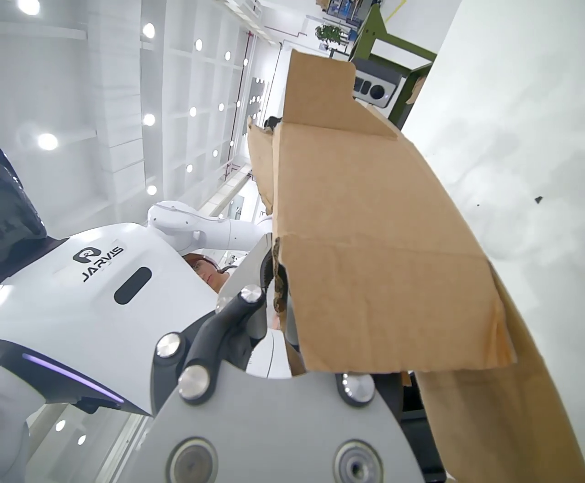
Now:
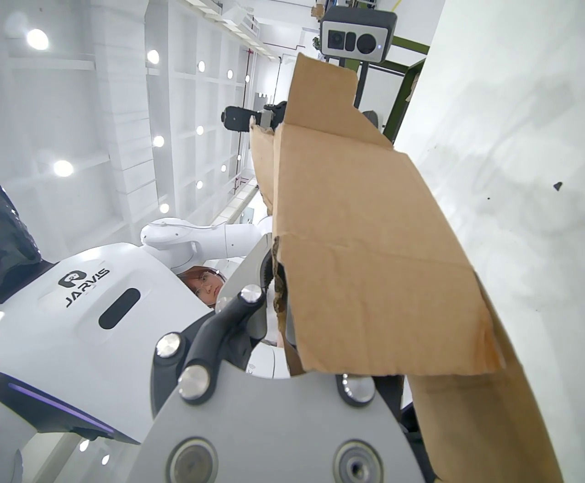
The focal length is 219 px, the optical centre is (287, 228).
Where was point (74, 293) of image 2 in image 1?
[90, 269]
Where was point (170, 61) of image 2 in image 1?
[166, 36]
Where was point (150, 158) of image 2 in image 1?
[139, 137]
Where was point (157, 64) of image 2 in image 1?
[153, 39]
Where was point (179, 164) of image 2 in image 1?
[170, 145]
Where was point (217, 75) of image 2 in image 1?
[214, 55]
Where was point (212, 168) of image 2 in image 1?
[203, 152]
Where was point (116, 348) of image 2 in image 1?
[130, 323]
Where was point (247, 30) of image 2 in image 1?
[249, 11]
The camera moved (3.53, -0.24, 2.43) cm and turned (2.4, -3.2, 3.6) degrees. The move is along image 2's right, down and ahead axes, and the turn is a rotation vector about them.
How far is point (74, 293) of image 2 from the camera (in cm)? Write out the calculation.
In image 1: (90, 269)
Lens distortion: too large to triangulate
Depth ≈ 27.7 cm
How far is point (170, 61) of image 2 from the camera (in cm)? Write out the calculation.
In image 1: (166, 36)
Lens distortion: too large to triangulate
Depth ≈ 393.5 cm
